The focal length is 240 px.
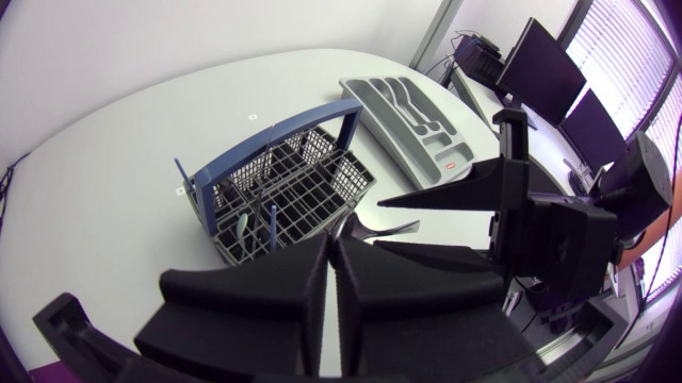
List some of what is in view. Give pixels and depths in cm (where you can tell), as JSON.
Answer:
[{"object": "basket", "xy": [283, 186], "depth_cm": 29.2}, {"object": "grey drawer organizer", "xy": [410, 106], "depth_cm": 67.6}, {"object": "spoon", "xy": [396, 226]}]

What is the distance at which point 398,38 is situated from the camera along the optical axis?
107.7cm

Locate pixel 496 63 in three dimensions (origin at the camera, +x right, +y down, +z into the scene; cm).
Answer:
(94.5, -63.3, 104.0)

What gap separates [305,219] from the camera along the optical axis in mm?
272

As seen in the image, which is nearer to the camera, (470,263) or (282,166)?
(470,263)

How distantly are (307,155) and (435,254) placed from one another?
0.239 m

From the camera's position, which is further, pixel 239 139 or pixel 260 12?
pixel 260 12

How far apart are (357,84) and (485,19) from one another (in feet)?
5.875

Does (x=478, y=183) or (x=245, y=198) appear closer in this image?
(x=478, y=183)

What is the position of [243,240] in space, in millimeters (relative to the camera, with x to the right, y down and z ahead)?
(-92, 71, 235)

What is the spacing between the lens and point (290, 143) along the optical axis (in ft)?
1.107

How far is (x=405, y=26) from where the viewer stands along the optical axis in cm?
102.4

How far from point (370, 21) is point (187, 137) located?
0.855 m

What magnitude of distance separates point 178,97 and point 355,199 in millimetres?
504

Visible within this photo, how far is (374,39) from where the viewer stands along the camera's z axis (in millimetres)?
990

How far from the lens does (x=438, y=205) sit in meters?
0.127

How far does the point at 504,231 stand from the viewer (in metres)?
0.120

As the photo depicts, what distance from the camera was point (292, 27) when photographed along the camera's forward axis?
689 millimetres
